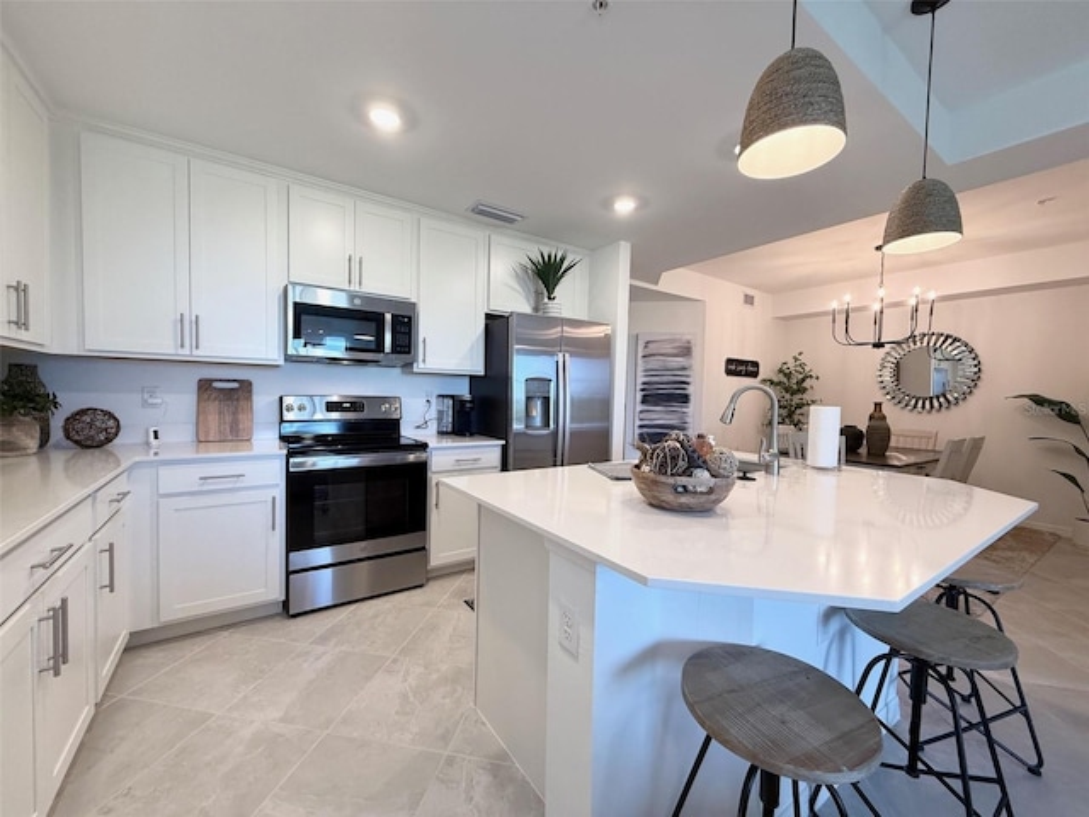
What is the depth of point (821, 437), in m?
2.119
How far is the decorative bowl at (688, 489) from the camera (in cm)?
123.3
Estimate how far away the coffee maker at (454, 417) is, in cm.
345.3
